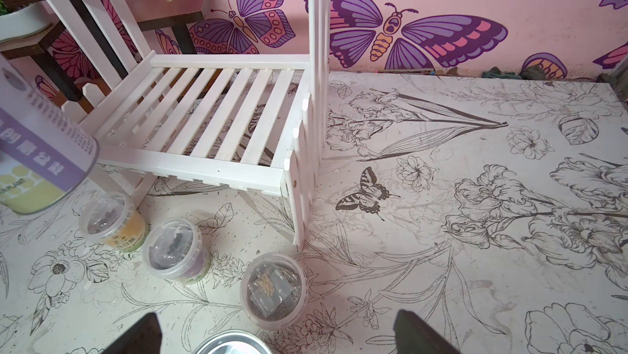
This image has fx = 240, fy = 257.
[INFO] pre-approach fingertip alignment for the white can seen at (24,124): 16.0 centimeters left / 5.3 centimeters up
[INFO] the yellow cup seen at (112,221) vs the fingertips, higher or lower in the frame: Higher
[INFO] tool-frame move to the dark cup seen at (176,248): 12.5 centimeters left / 10.4 centimeters down / 16.9 centimeters forward
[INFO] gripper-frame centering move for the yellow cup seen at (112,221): 22.9 centimeters left / 9.8 centimeters down
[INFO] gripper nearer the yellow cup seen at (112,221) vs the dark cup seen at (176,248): The dark cup
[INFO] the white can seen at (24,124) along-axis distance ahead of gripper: 8.8 centimeters
